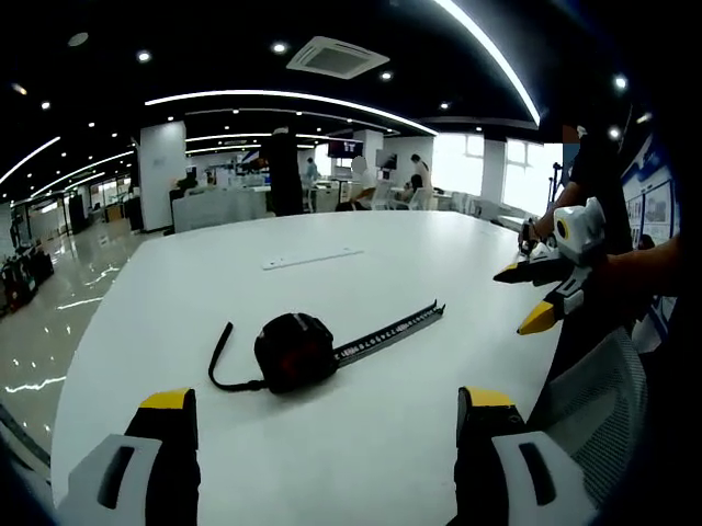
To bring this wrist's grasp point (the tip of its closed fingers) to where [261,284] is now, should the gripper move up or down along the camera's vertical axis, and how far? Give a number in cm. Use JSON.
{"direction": "up", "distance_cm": 4.7}

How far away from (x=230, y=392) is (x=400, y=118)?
596.7 cm

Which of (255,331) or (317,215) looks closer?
(255,331)

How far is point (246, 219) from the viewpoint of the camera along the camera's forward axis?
1069 millimetres

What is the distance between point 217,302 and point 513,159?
589.3 centimetres

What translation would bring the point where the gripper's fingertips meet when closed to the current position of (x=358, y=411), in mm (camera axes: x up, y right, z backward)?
(-83, 20, -103)

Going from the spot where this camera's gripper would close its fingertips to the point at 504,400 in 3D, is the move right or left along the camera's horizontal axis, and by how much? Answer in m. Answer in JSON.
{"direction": "right", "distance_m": 0.072}

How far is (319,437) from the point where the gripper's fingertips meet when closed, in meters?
0.122

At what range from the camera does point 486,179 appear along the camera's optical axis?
420.4 centimetres

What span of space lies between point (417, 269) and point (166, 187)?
225.60 inches

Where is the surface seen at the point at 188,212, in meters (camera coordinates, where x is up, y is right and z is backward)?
(0.315, -0.699, -0.909)

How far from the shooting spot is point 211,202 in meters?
0.961

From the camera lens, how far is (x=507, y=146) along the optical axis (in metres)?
3.515

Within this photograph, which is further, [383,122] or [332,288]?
[383,122]

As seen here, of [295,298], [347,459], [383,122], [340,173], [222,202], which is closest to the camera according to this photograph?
[347,459]

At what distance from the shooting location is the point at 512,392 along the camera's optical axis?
215 mm

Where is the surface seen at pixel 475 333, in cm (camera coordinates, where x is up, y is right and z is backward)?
(-9.3, 23.6, -33.5)

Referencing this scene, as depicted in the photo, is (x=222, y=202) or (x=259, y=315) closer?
(x=259, y=315)

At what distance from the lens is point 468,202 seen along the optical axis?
4.490 meters

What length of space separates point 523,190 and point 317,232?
5.244 m

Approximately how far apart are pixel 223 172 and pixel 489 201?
6488mm

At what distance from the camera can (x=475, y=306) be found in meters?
0.413

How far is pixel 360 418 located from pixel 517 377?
0.780 ft

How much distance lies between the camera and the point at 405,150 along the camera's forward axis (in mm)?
6066

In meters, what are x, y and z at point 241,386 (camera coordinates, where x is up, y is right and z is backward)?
(-0.125, -0.109, -0.233)

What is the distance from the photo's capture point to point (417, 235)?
901 mm

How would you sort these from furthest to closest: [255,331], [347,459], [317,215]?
[317,215] > [255,331] > [347,459]
